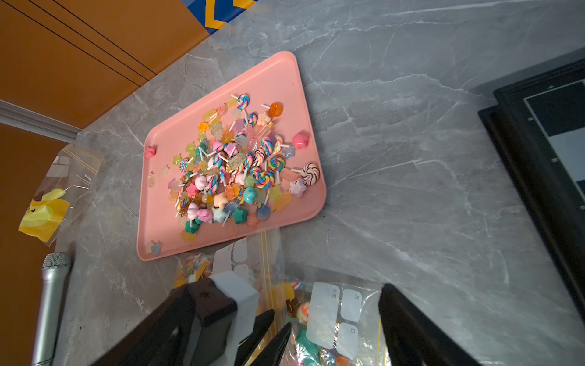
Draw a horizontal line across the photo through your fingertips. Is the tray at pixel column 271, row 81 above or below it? above
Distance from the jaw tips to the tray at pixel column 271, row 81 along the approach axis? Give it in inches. 12.9
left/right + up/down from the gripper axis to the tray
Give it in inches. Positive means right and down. (-1.1, -2.7)
